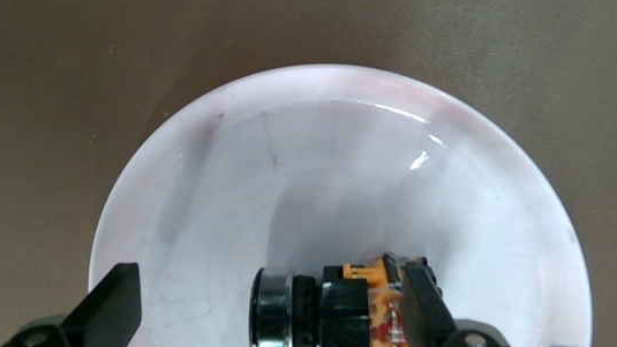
how much the gripper must go left-right, up-down and front-back for touching the switch at (x=347, y=331)?
right 0.025 meters / down 0.014 meters / back 0.013 meters
